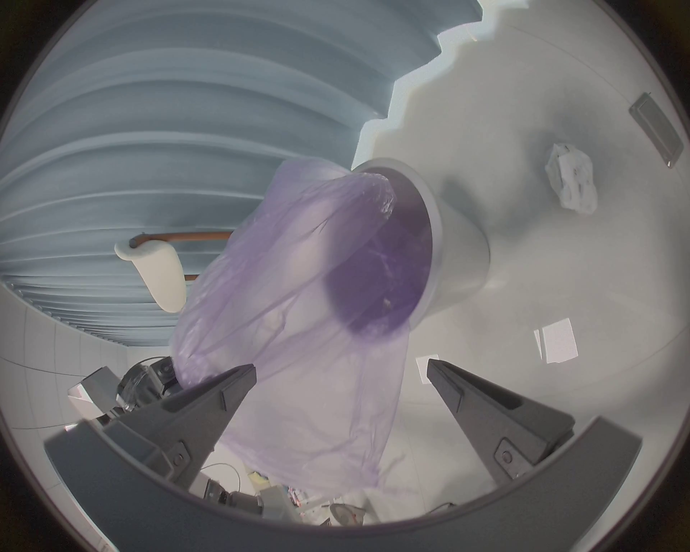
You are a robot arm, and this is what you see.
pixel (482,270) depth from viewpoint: 256 millimetres.
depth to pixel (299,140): 449 millimetres.
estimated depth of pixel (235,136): 367 millimetres.
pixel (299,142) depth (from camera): 455 millimetres.
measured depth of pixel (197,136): 317 millimetres.
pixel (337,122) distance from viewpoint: 471 millimetres.
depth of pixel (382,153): 483 millimetres.
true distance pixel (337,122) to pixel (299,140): 138 millimetres.
